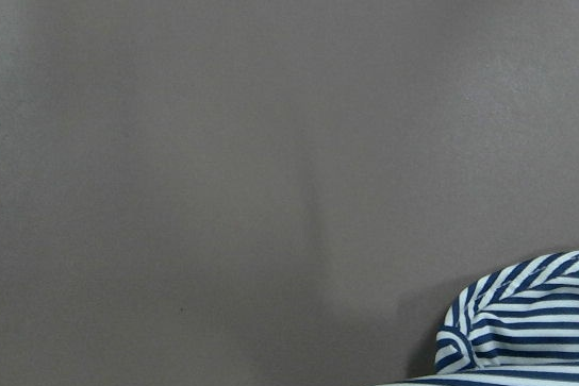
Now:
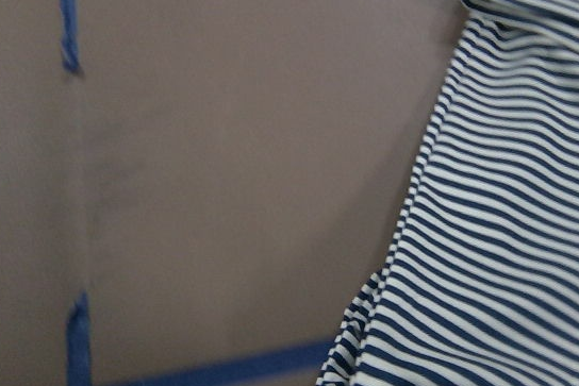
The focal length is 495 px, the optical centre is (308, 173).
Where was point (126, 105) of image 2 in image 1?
out of view
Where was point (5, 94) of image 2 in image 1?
out of view
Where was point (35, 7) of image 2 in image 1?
out of view
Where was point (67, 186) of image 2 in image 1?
out of view
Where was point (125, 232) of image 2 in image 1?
out of view
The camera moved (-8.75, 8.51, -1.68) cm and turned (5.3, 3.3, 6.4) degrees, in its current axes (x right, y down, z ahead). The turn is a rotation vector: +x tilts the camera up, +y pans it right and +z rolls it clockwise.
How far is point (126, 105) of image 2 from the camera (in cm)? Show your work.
In image 1: out of view, so can't triangulate
Estimated depth ≈ 24.8 cm
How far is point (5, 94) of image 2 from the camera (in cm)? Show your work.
In image 1: out of view, so can't triangulate
Estimated depth ≈ 25.2 cm
